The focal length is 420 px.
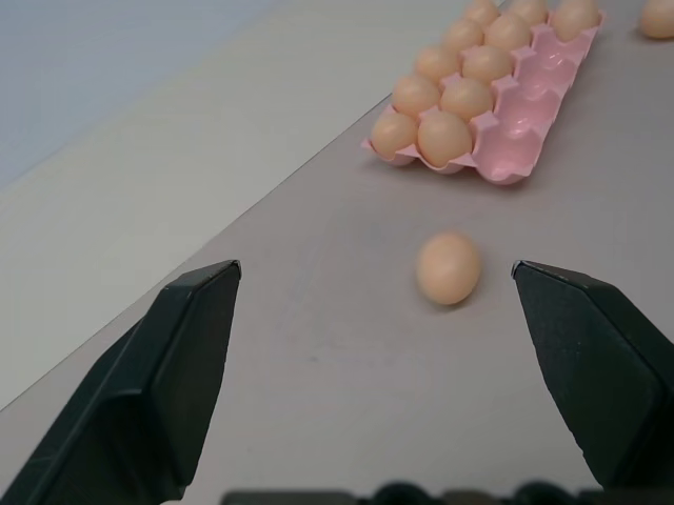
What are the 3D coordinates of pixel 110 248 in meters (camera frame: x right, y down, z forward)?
(-0.232, -0.006, 0.420)

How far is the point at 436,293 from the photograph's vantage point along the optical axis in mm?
249

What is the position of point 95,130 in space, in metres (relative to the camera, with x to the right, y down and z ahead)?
(-0.367, -0.188, 0.620)

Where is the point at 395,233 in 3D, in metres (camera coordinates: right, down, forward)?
(0.043, -0.016, 0.314)

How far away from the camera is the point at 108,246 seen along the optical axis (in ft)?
1.385

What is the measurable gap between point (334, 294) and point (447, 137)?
143 mm

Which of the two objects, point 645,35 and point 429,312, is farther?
point 645,35

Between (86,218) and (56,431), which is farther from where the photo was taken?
(86,218)

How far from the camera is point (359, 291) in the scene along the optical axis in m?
0.289

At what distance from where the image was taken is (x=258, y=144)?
1.503 feet

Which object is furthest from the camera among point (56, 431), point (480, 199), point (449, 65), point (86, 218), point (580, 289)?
point (86, 218)

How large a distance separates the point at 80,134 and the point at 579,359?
2.404 feet

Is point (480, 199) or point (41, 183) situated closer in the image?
point (480, 199)

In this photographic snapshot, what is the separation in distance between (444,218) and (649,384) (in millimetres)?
256

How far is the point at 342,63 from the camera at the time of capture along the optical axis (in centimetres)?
52.1

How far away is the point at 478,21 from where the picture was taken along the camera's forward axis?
1.333 ft

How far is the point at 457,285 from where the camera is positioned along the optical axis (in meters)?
0.244

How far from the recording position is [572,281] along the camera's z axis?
0.265ft

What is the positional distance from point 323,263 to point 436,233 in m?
0.086

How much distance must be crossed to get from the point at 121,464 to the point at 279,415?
0.201 m

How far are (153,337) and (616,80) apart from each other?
0.425 m

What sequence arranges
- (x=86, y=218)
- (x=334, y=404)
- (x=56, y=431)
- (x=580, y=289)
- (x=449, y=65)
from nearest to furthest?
1. (x=56, y=431)
2. (x=580, y=289)
3. (x=334, y=404)
4. (x=449, y=65)
5. (x=86, y=218)

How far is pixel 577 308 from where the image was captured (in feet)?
0.256
